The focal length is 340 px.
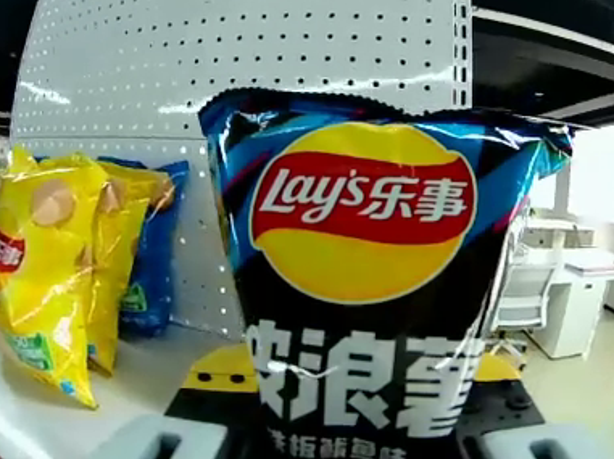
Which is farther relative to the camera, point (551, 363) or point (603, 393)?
point (551, 363)

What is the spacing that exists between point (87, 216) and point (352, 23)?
11.63 inches

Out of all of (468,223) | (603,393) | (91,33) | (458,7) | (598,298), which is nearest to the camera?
(468,223)

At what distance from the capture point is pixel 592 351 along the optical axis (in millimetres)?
2084

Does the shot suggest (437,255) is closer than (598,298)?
Yes

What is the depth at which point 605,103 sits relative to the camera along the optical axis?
276.3 centimetres

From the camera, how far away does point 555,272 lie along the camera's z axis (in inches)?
78.79

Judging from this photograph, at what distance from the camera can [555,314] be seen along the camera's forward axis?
213.9cm

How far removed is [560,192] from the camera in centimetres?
425.7

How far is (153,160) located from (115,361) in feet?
0.723

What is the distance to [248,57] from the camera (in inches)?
12.49

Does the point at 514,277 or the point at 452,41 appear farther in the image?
the point at 514,277

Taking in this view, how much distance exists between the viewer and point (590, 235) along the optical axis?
3281 mm

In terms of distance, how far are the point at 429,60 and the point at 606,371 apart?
3.012 meters

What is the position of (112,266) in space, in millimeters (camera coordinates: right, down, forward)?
(-176, 38, 269)

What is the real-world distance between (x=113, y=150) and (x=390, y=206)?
0.407 metres

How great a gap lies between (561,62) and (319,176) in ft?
11.728

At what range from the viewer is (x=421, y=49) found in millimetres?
282

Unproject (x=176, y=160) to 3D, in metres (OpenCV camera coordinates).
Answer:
(-0.145, -0.071, 0.350)

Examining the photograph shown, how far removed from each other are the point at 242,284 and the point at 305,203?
0.021 m

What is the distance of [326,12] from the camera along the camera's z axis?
0.294 meters

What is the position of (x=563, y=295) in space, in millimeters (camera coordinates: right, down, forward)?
(1945, 597, 2064)

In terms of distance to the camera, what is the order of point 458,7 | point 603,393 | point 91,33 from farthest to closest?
point 603,393 → point 91,33 → point 458,7
